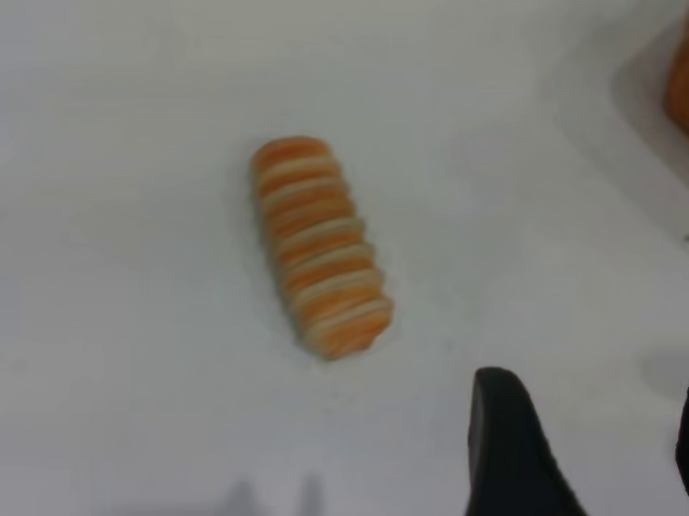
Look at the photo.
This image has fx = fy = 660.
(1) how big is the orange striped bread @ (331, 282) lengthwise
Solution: 14.3 cm
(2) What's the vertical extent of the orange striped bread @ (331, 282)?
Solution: 4.1 cm
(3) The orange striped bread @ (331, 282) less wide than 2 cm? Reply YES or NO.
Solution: NO
